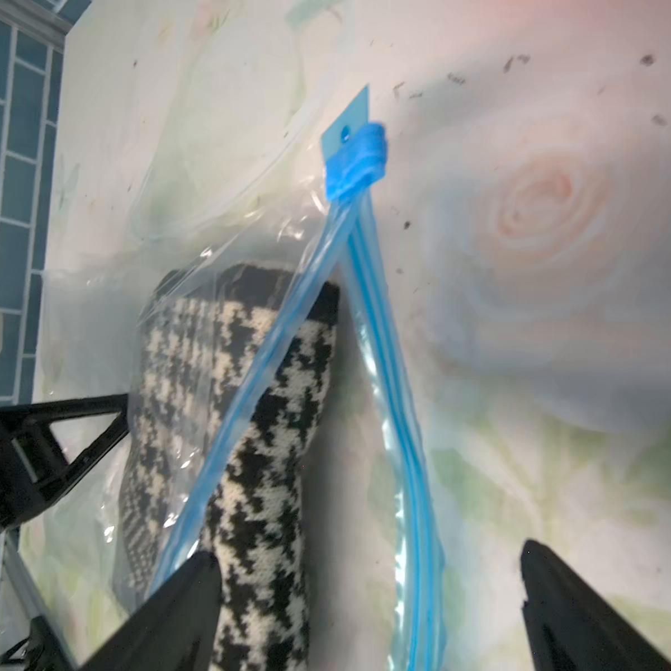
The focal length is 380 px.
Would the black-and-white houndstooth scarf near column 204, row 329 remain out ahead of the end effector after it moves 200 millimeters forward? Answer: No.
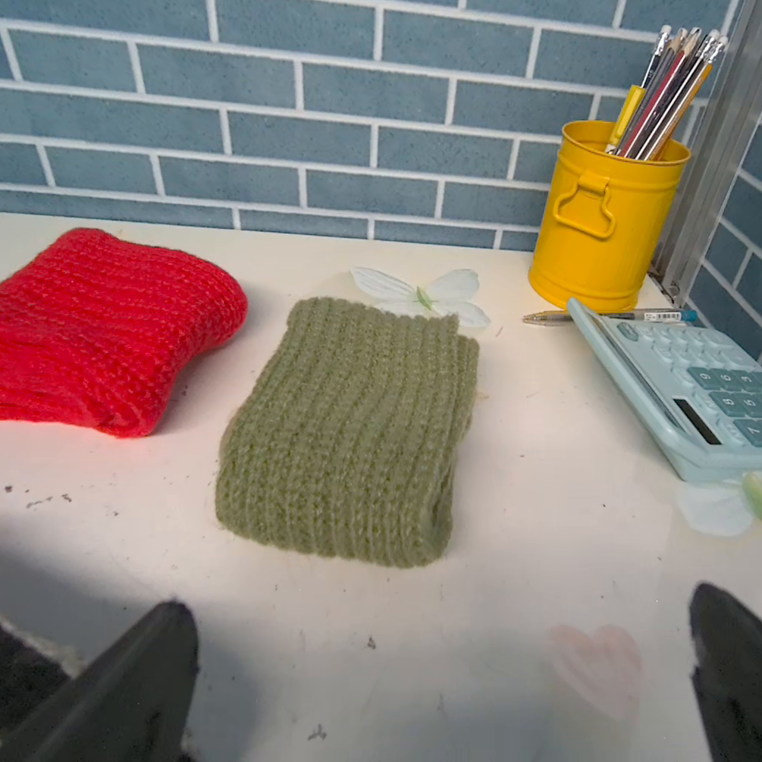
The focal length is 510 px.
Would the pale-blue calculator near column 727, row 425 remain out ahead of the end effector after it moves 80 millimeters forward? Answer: Yes.
